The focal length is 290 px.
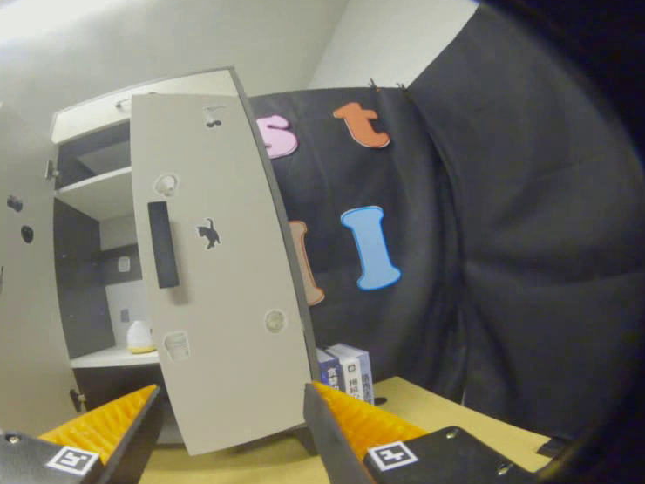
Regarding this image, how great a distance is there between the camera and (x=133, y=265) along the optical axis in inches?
26.34

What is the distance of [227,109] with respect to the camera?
1.722 feet

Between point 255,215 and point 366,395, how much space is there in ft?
1.56

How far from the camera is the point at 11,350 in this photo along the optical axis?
0.18 metres

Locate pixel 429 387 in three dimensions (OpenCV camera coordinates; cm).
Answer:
(50.2, 63.9, 96.7)

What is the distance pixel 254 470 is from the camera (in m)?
0.39

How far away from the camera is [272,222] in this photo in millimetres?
498

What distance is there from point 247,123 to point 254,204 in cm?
22.7

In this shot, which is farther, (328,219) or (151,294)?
(328,219)

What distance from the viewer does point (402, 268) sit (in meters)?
0.98

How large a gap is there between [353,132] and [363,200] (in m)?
0.33

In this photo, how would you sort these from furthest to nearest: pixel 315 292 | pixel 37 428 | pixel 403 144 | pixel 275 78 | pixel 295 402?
pixel 275 78
pixel 403 144
pixel 315 292
pixel 295 402
pixel 37 428

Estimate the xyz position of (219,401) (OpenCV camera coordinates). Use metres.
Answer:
(-0.142, 0.279, 0.342)

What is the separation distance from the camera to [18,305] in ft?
0.75

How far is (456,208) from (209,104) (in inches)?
39.18

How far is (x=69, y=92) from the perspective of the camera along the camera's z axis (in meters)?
1.12

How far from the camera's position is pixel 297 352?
0.46 metres

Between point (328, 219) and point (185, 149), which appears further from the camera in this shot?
point (328, 219)

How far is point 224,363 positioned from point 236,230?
0.25 meters

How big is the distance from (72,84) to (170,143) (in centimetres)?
191.4

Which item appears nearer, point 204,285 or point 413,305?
point 204,285

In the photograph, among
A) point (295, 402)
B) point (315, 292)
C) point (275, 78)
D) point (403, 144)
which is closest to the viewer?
point (295, 402)

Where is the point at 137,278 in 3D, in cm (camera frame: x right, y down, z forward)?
(-52.5, 11.3, 66.3)
